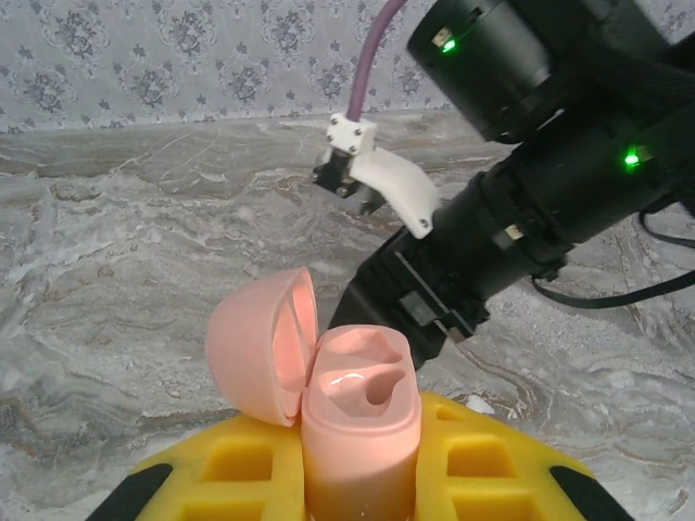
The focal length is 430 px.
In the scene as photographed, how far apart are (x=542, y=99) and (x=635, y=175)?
0.156 feet

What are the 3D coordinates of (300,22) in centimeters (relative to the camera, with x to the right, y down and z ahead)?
(-6.3, -28.8, 51.0)

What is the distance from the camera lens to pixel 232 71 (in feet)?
1.750

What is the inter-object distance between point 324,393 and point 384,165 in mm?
178

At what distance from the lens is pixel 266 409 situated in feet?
0.219

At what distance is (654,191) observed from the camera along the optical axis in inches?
6.70

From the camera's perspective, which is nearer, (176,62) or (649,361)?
(649,361)

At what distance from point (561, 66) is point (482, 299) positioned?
0.377ft

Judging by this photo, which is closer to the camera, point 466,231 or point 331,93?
point 466,231

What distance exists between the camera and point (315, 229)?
1.445 ft

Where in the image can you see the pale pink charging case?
[359,418]

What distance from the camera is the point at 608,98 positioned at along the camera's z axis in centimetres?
16.8

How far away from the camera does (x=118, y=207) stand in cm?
43.7

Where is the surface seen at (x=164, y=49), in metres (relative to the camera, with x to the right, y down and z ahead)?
(-0.221, -0.249, 0.496)

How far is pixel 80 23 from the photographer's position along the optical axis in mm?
458

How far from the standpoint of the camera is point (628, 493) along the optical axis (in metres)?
0.301

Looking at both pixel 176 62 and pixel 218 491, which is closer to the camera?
pixel 218 491

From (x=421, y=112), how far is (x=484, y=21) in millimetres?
460
